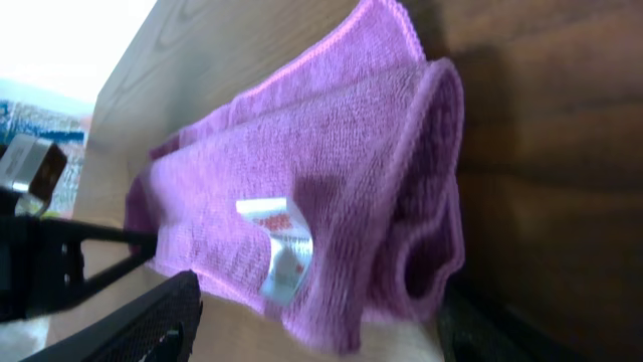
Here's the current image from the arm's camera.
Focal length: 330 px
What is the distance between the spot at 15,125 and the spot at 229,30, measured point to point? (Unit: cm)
96 centimeters

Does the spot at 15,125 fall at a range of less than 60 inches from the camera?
yes

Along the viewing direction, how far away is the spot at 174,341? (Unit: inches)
3 inches

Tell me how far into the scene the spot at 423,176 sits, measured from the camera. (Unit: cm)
9 centimeters

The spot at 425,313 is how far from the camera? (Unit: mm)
88 millimeters

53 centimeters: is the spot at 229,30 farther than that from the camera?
no

